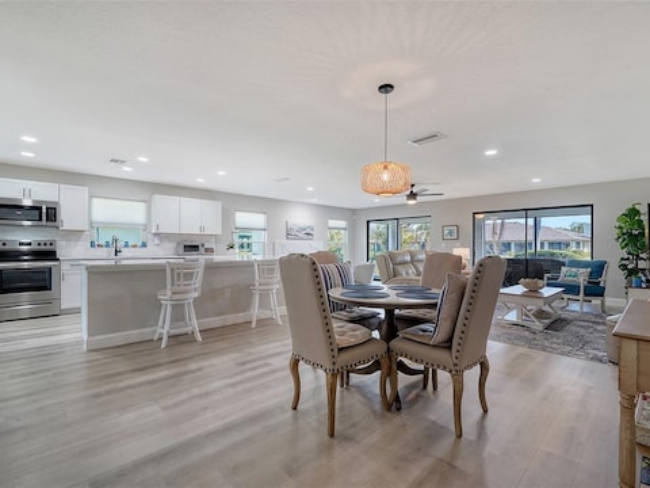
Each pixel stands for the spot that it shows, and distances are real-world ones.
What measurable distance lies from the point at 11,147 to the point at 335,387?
543 cm

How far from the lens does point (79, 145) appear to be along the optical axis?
439cm

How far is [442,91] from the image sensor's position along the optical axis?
106 inches

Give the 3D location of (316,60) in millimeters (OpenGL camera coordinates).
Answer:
(-57, 1288, -2283)

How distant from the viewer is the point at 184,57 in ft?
7.57

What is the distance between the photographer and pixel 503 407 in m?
2.30

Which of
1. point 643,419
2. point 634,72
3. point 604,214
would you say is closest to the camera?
point 643,419

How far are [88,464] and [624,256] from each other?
8543 millimetres

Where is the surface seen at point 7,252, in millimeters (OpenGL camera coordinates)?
(-5049, -141, -5359)

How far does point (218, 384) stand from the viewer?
2754mm

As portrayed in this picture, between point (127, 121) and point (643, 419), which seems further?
point (127, 121)

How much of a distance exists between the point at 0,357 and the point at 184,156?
309 cm

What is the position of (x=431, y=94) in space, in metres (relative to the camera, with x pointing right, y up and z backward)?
(0.91, 1.28, -2.74)

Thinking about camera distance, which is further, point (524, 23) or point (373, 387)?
point (373, 387)

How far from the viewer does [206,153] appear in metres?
4.69

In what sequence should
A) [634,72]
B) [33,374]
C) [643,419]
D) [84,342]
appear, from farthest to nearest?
[84,342] > [33,374] > [634,72] > [643,419]

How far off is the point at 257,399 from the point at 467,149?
3.91 metres

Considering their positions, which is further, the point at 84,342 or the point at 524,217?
the point at 524,217

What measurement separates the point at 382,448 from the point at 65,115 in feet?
13.6

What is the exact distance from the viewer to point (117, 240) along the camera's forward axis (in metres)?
6.44

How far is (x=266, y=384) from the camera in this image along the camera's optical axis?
9.01 feet

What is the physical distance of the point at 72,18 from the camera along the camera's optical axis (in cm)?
193

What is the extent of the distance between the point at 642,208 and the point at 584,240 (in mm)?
1135
